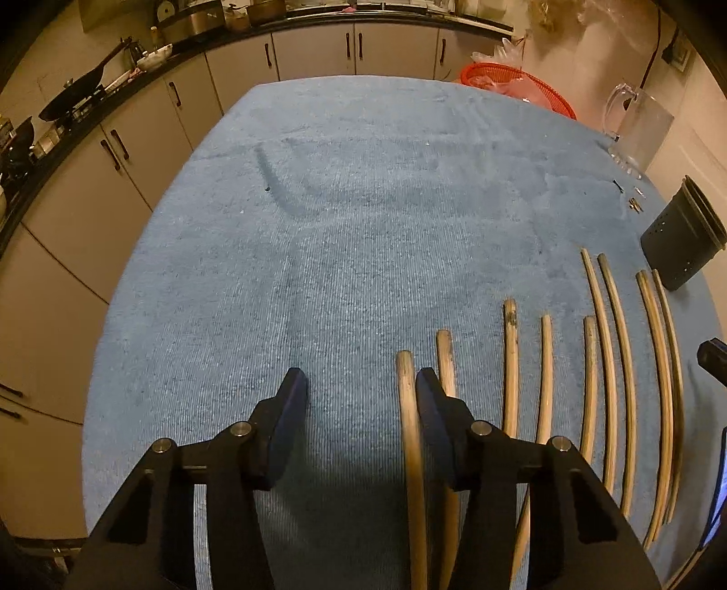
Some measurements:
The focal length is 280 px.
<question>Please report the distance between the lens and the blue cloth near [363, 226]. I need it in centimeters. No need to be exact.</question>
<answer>17cm.</answer>
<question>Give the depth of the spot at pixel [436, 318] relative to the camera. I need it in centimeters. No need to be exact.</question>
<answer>14cm.</answer>
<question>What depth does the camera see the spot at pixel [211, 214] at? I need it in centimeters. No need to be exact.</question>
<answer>18cm.</answer>
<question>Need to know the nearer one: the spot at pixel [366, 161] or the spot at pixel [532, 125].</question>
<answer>The spot at pixel [366, 161].</answer>
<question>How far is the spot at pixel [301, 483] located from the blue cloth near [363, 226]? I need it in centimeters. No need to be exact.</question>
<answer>15cm.</answer>
